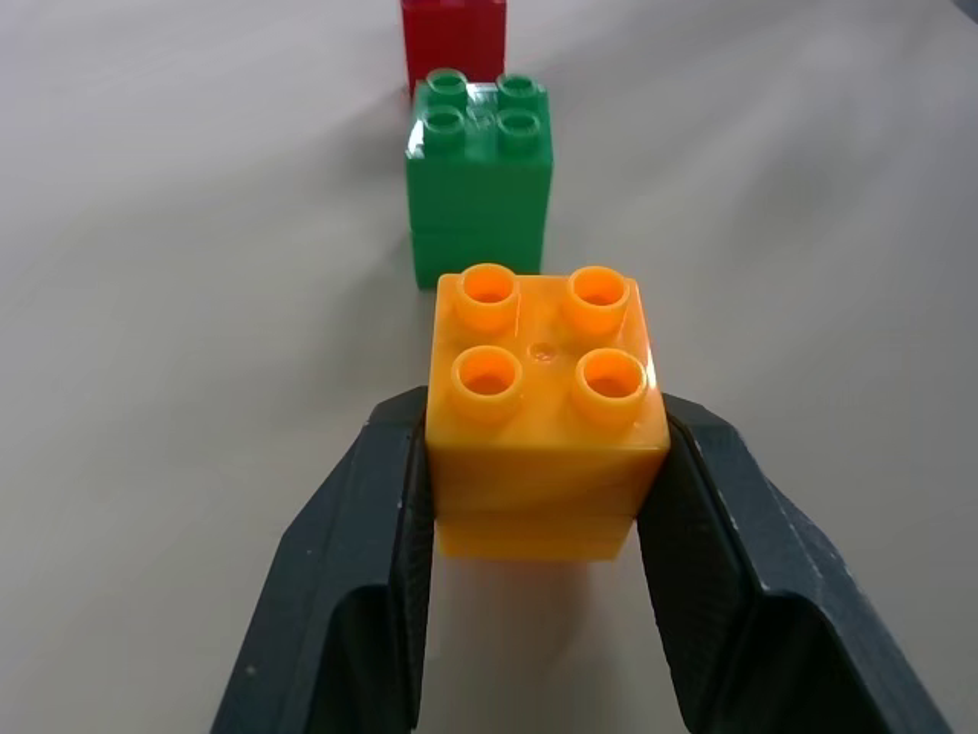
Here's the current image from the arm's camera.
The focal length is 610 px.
> The orange-yellow cube @ (537, 415): how wide? Answer in a sentence.
I'd put it at 1.2 in.
> camera to the orange-yellow cube @ (537, 415) distance pls
Answer in a sentence.
That's 3.1 in.
> Please estimate the real-world length of the orange-yellow cube @ (537, 415), taking its longest visible dimension. Tell me briefly.
About 1.8 in, I think.
> Would you say the red cube @ (453, 40) or the green cube @ (476, 184) is farther from the camera? Answer in a sentence.
My answer is the red cube.
